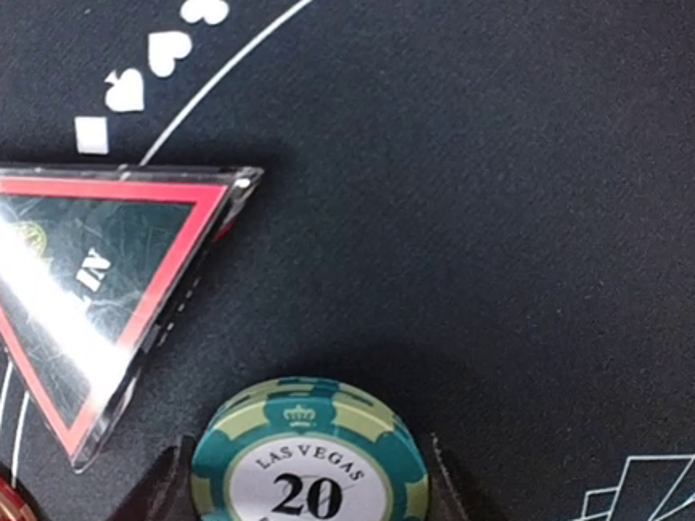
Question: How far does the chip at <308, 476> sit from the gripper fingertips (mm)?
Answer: 15 millimetres

